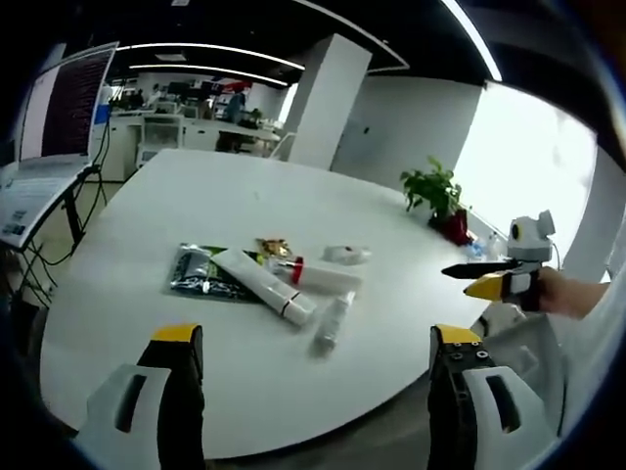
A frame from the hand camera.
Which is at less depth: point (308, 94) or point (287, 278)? point (287, 278)
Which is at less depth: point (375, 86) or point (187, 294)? point (187, 294)
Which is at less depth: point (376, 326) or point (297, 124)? point (376, 326)
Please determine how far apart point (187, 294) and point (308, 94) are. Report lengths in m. 3.00 m
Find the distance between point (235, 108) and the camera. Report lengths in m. 3.31 m
